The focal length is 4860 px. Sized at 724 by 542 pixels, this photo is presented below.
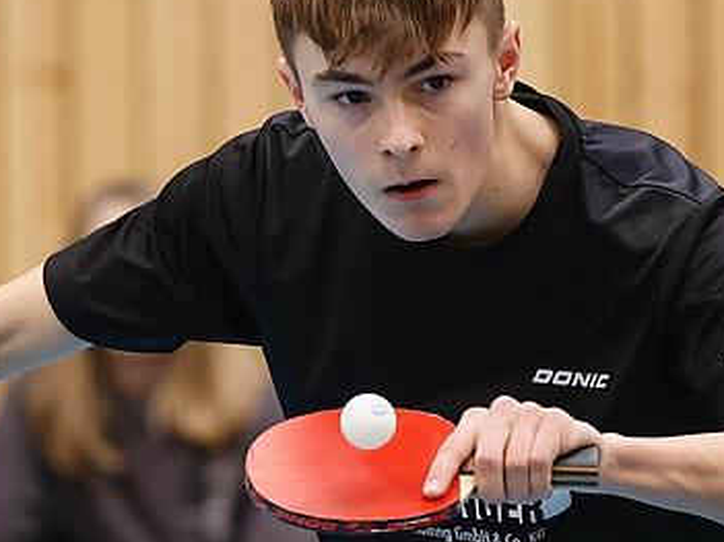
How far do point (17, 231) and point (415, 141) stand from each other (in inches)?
333

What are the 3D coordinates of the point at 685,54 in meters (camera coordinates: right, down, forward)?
(0.94, -0.63, 14.10)

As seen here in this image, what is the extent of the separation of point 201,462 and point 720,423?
18.8ft

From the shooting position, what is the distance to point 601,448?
17.1 ft

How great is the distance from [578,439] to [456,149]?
0.67m

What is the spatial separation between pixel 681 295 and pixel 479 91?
0.42m

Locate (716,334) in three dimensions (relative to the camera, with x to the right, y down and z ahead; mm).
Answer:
(426, 77, 5847)

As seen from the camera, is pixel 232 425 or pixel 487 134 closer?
pixel 487 134

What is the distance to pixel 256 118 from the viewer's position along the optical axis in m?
14.0

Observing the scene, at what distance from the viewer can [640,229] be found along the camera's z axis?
607cm

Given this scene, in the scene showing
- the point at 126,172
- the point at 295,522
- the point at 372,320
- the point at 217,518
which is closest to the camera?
the point at 295,522

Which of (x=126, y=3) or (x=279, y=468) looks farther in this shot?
(x=126, y=3)

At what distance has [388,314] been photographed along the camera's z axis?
6.33 meters

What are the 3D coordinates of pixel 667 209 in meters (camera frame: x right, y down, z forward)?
(0.38, -0.08, 6.07)

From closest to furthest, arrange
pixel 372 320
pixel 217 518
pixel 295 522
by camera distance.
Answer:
pixel 295 522
pixel 372 320
pixel 217 518

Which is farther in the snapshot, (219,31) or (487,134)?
(219,31)

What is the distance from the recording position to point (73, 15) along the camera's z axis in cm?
1406

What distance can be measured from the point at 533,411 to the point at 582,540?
1.18 m

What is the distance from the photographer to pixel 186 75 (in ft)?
46.0

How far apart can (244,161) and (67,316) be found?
33 centimetres

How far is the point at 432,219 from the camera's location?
5.84 meters

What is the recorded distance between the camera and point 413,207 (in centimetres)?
580

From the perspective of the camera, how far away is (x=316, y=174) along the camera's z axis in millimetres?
6499
